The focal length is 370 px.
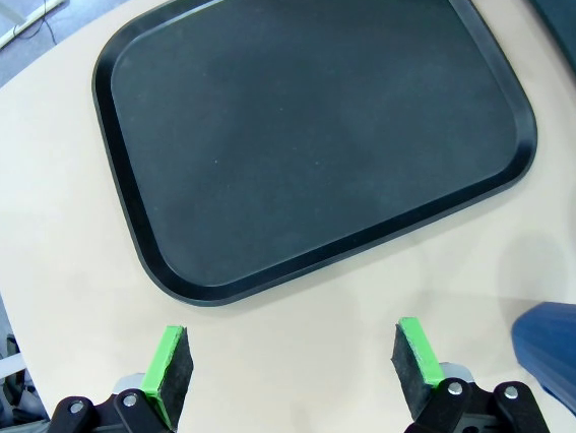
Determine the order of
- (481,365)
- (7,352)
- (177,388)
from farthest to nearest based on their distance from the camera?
(7,352)
(481,365)
(177,388)

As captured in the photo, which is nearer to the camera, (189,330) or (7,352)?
(189,330)

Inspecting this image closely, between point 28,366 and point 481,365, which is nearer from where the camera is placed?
point 481,365

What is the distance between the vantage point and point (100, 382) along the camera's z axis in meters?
0.281

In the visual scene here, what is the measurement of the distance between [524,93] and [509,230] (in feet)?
0.395

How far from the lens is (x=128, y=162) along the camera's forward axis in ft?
0.944

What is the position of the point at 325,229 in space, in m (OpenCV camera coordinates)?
(0.028, 0.009, 0.274)

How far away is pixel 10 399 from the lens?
1094 mm

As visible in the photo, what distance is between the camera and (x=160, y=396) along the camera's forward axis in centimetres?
10.0

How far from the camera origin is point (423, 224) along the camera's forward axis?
10.14 inches

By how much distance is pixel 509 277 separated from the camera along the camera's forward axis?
26.4 cm

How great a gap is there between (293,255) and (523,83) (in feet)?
0.853

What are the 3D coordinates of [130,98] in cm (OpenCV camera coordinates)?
(-13.8, -10.5, 29.3)

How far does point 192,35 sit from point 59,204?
7.68 inches

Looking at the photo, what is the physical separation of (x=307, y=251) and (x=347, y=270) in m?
0.034

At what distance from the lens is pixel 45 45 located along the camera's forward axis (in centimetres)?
129.5

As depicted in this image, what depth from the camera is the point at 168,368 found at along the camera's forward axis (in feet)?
0.368

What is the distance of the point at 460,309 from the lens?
26.6 cm

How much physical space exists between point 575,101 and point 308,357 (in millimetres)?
347

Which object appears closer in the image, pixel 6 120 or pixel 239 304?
pixel 239 304

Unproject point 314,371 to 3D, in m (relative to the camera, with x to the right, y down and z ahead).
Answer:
(0.021, 0.121, 0.270)

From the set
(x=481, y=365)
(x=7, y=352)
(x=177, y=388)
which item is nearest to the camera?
(x=177, y=388)

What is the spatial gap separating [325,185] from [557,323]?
20.4cm
